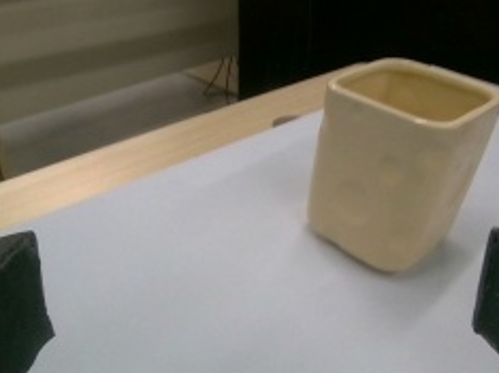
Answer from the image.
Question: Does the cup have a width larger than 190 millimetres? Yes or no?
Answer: No.

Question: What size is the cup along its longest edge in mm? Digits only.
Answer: 130

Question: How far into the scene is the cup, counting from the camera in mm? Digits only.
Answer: 261

